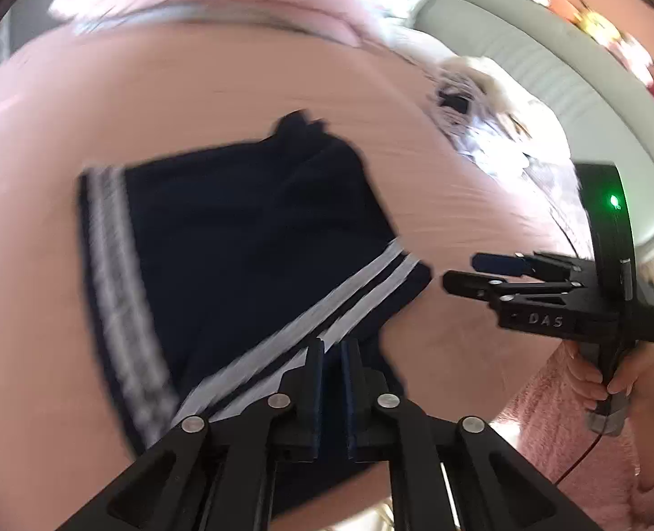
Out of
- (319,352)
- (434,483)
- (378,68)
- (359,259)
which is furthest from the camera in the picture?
(378,68)

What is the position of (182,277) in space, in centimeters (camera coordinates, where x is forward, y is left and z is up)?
(14.4, 8.3, -0.6)

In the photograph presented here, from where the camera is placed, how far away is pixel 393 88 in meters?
0.41

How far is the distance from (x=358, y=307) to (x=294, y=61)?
0.40 m

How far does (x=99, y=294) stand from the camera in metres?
0.12

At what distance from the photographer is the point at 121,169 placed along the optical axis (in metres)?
0.16

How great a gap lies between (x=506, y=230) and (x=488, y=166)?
5.10 inches

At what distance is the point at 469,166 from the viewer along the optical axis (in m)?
0.35

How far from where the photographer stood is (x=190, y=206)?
6.56 inches

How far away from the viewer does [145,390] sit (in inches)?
4.26

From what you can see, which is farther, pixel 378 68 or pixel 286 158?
pixel 378 68

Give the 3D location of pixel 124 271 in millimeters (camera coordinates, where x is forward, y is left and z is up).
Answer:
(132, 119, -3)

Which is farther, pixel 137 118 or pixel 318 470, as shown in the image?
pixel 137 118

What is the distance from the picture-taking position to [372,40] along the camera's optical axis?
0.52 metres

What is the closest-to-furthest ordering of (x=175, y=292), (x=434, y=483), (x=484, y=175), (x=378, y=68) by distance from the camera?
(x=434, y=483)
(x=175, y=292)
(x=484, y=175)
(x=378, y=68)

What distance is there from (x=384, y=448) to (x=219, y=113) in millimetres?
287

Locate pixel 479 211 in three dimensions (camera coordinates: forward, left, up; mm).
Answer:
(297, -184, 67)

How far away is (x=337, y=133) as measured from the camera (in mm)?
271

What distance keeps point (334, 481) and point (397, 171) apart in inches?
10.66

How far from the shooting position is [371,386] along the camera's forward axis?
9.0 cm

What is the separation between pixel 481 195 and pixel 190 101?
36.6cm

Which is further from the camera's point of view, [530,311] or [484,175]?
[484,175]

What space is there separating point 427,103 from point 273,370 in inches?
20.08
